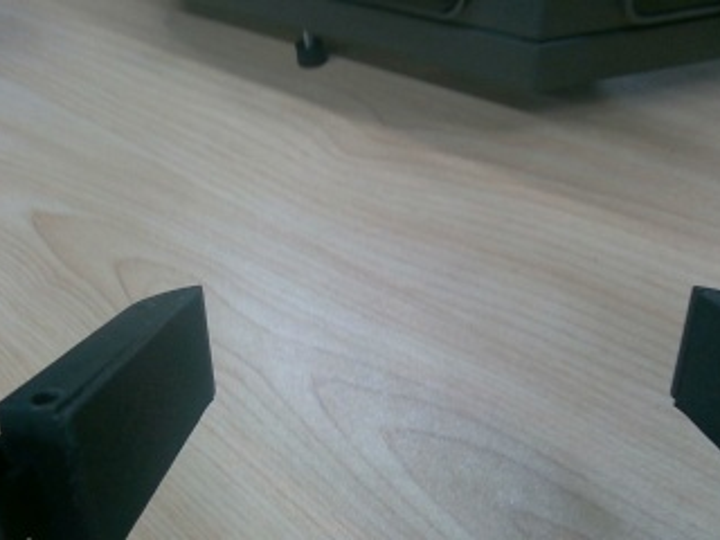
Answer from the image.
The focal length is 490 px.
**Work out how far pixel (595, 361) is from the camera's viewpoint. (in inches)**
5.9 inches.

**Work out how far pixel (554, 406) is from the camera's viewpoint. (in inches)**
5.7 inches.

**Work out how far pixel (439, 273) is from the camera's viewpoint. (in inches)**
7.1 inches.

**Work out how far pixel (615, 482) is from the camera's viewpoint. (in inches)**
5.0 inches.

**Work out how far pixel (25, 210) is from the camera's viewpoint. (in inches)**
9.4 inches.

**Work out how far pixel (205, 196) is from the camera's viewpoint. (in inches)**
8.9 inches.

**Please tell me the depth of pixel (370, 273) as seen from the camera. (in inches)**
7.3 inches.

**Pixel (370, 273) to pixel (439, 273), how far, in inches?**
1.0 inches.

